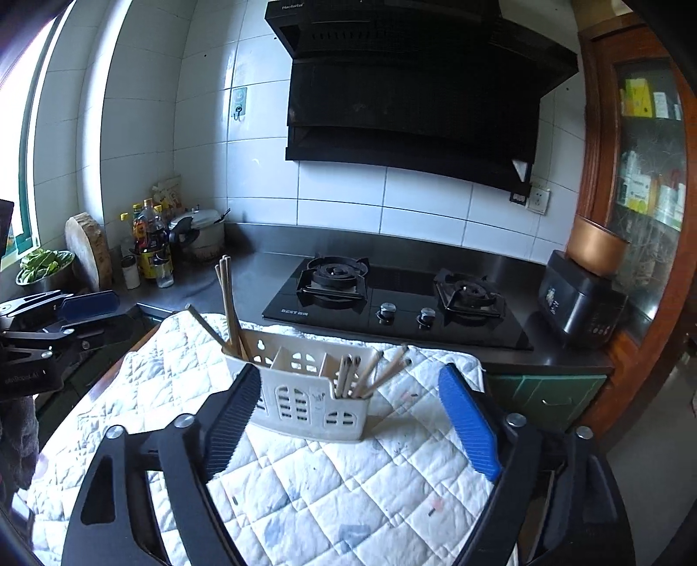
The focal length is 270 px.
When you look at this photo, can you tell me which of the two, the spot at (233, 101) or the spot at (119, 292), is positioned farther away from the camera that took it?
spot at (233, 101)

Report the depth value at the spot at (262, 217). [meters] Leave out the unit.
1.048

Camera distance of the spot at (286, 201) in meters? Leave out the unit.
1.005

If I'm looking through this camera, how far away is the spot at (538, 143) in meters? Leave out the unit.
0.721

Let me know the depth of the spot at (382, 325). [meters] Leave out the unit.
0.681

How far would I have to move to get from the spot at (210, 146) to the spot at (382, 325) in a straight line in meters? Leave out the unit.
1.027

I'd like the distance from the camera to the spot at (210, 146). [meters] Leave out the unit.
0.920

